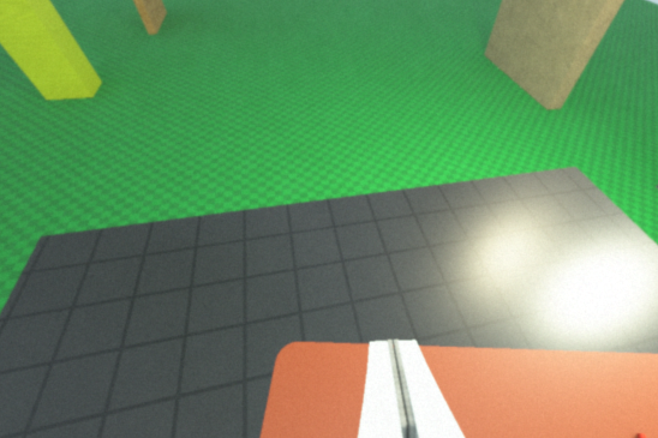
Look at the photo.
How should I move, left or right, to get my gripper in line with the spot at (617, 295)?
Right.
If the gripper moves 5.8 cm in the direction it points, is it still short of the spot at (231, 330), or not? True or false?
True.
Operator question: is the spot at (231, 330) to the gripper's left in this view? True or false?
True.
